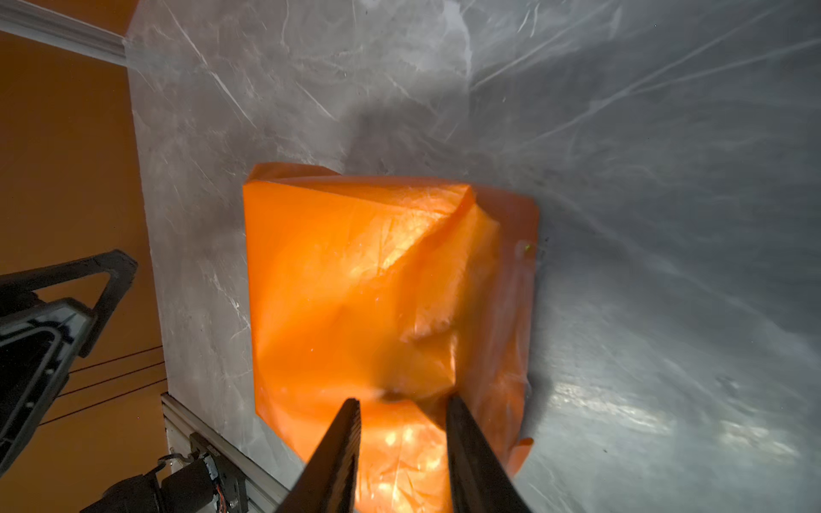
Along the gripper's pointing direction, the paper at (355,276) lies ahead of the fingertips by 3 cm.
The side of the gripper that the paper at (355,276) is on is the left.
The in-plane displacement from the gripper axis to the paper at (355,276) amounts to 2 cm left and 3 cm up.
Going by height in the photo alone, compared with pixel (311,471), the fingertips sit higher.
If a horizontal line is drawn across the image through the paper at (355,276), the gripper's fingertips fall below it.
